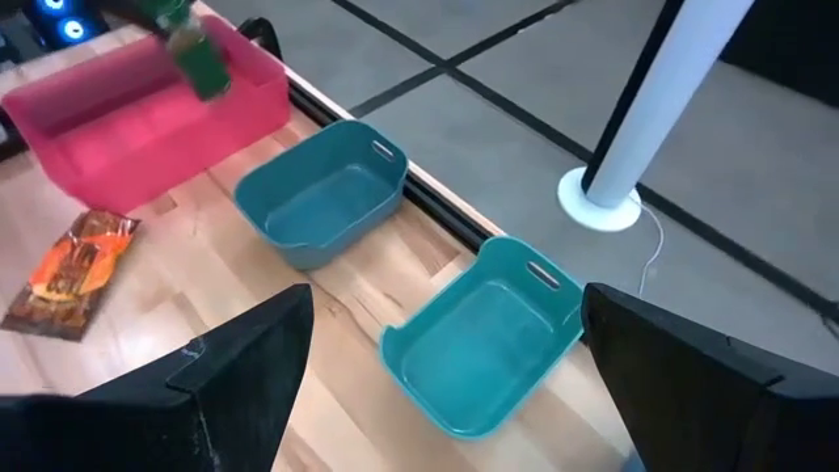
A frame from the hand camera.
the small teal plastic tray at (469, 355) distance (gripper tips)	268 millimeters.
